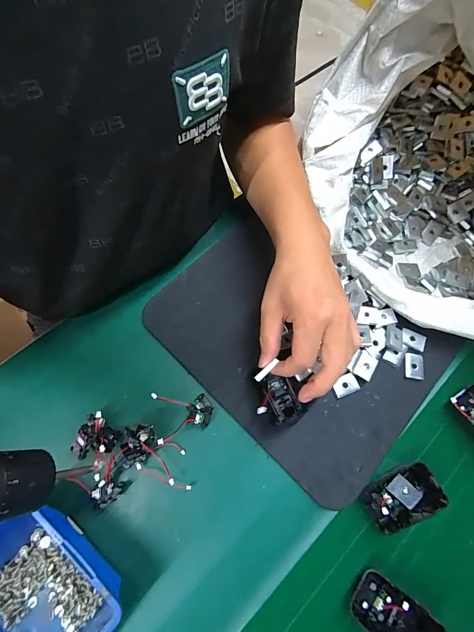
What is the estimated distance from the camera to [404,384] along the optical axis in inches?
13.96

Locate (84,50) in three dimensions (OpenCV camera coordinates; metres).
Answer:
(-0.077, -0.134, 0.158)

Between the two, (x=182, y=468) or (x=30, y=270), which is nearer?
(x=30, y=270)

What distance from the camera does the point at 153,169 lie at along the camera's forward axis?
226 millimetres

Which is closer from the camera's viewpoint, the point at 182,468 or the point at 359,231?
the point at 182,468

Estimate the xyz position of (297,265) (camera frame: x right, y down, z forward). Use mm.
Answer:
(54, -45, 279)

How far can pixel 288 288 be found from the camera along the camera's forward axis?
27.4cm

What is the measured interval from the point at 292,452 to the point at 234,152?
333 millimetres

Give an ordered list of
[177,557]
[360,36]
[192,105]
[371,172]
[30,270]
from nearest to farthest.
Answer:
[192,105], [30,270], [177,557], [360,36], [371,172]

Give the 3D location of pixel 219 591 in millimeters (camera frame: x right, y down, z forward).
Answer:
(-16, 247, 281)

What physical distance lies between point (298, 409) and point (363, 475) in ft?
0.297

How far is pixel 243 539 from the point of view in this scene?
298mm

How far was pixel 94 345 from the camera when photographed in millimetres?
359

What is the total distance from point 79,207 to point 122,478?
0.252 meters

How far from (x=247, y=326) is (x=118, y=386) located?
0.518 feet

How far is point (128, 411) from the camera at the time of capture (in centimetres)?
33.3

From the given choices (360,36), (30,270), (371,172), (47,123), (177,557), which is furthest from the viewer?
(371,172)

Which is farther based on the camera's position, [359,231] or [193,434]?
[359,231]

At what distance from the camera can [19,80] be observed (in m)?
0.154

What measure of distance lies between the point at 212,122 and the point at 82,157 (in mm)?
93

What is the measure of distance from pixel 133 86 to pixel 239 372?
0.864ft

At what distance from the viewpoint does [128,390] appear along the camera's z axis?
1.123ft

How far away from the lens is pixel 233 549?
295 millimetres
